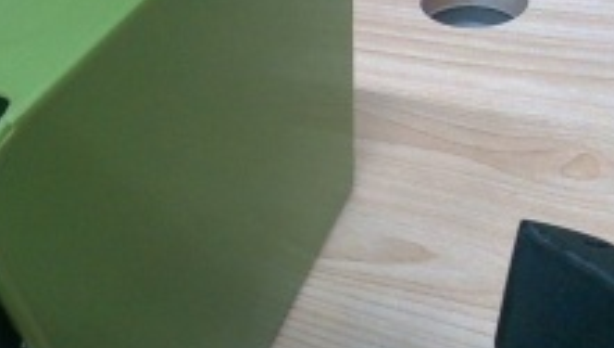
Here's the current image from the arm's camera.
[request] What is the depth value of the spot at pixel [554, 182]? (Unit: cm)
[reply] 23.7 cm.
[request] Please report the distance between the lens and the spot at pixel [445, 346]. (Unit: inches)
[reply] 7.5 in.
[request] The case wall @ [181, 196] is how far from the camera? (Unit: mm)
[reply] 116 mm.
